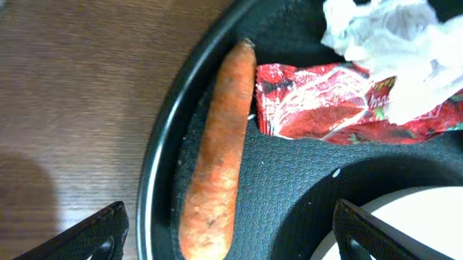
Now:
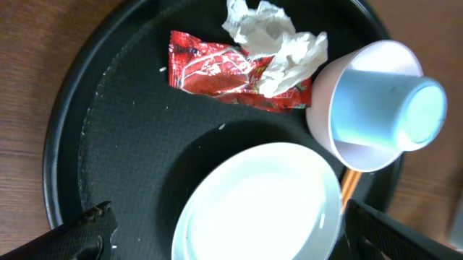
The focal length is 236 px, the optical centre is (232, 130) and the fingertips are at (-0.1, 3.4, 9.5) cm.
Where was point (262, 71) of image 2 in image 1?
[386, 87]
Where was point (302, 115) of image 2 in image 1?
[459, 138]
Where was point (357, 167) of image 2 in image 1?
out of view
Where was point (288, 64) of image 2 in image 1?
[431, 71]
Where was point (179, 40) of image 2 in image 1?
[267, 75]
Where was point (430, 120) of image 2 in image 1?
out of view
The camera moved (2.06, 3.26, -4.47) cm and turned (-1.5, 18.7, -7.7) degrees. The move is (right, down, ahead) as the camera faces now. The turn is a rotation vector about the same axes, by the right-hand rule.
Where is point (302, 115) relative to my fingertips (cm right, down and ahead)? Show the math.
In image 1: (459, 138)
Lens distortion: small
Without the rotation = (459, 138) rotated by (1.5, -18.7, 7.7) degrees = (341, 150)
Disparity in x = 341 - 302 = 39 px
Pixels from centre = 341 - 232 = 109 px
Depth = (focal length × move right - pixels from centre × move ahead) / disparity = (236 × 2.06 - 109 × (-4.47)) / 39 = (486.16 - (-487.23)) / 39 = 973.39 / 39 = 25.0 cm
Right of the camera = (x - centre x) × depth / focal length = (302 - 232) × 25.0 / 236 = 7.4 cm
Down from the camera = (y - centre y) × depth / focal length = (115 - 130) × 25.0 / 236 = -1.6 cm
From the fingertips = (right, down, depth) - fingertips = (7.4, -1.6, 25.0) - (-0.1, 3.4, 9.5) = (7.5, -5.0, 15.5) cm
Between the fingers? no
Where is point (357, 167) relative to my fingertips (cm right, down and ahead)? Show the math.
In image 1: out of view, so can't triangulate
Depth ≈ 23.3 cm
Right of the camera = (x - centre x) × depth / focal length = (357 - 232) × 23.3 / 236 = 12.3 cm
Down from the camera = (y - centre y) × depth / focal length = (167 - 130) × 23.3 / 236 = 3.7 cm
From the fingertips = (right, down, depth) - fingertips = (12.3, 3.7, 23.3) - (-0.1, 3.4, 9.5) = (12.4, 0.3, 13.8) cm
Between the fingers? no
